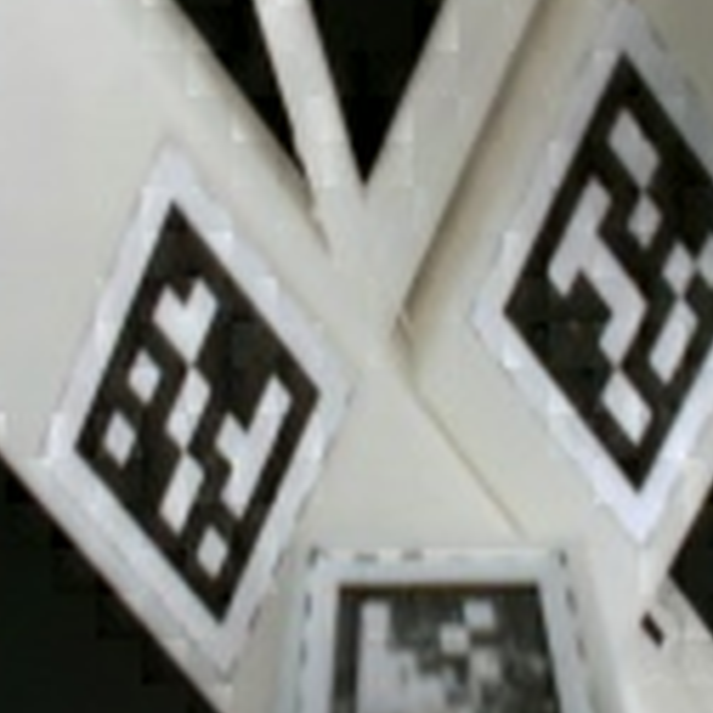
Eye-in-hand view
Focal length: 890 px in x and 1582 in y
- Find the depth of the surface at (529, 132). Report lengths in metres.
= 0.109
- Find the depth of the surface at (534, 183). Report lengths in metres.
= 0.109
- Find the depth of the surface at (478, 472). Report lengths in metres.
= 0.113
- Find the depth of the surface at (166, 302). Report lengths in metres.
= 0.109
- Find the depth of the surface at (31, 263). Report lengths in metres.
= 0.108
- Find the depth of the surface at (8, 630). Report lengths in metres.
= 0.211
